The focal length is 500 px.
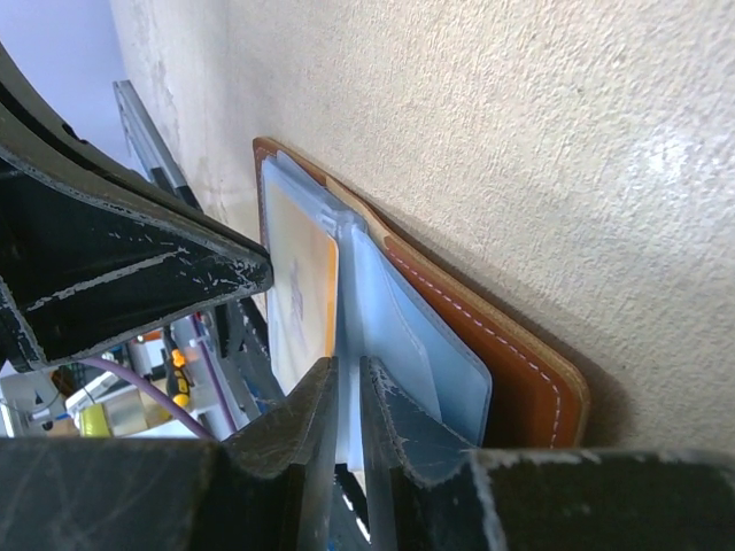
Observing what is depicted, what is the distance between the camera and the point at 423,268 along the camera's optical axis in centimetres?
10.9

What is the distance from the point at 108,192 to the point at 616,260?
0.139 meters

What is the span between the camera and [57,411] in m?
1.129

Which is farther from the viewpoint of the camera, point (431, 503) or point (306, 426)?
point (306, 426)

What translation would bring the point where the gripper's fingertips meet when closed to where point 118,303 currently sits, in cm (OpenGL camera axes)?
(-7.9, 1.9, -2.0)

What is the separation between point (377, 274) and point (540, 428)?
52mm

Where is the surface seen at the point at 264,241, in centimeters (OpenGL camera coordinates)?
(-4.4, 1.5, -21.4)

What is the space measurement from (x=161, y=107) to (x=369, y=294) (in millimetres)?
338

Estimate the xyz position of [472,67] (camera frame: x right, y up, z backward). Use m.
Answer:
(0.018, 0.037, -0.089)

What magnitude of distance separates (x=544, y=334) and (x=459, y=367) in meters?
0.017

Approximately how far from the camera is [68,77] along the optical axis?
0.559 meters

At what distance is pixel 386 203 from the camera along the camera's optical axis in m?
0.128

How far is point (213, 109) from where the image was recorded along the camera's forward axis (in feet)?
0.830

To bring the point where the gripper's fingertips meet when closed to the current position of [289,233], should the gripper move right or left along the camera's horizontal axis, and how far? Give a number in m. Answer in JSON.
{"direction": "left", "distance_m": 0.019}

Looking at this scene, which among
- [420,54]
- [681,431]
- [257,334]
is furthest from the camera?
[257,334]

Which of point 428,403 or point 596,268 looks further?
point 428,403

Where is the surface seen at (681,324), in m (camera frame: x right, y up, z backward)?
(0.042, -0.007, -0.068)

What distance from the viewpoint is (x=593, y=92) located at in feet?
0.230

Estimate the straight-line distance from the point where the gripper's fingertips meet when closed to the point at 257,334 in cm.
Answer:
15.6

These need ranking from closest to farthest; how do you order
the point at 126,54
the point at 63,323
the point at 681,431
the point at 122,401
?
the point at 681,431 → the point at 63,323 → the point at 126,54 → the point at 122,401

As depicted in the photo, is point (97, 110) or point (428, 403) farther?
point (97, 110)

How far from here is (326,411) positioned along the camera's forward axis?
0.102m

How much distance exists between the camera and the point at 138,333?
0.169m

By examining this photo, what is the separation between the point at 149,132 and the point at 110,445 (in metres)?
0.519

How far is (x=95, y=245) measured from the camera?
15.6 centimetres

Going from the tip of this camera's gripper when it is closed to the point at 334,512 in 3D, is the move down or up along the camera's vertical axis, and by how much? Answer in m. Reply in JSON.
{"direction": "down", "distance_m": 0.088}
